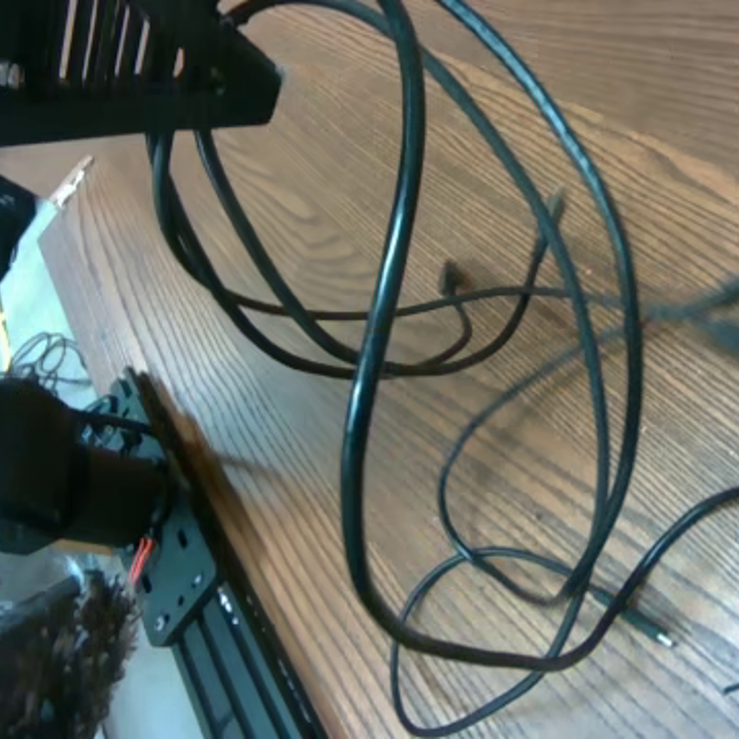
What forward advance puts the fingertips level with the rail seen at x=243, y=651, in centimetres? Number only.
21.2
Move the end effector until it points at the rail seen at x=243, y=651 — how far in each direction, sideways and vertical, in centimetres? Number only. Use signs: + is left and down.
(13.2, 24.3)
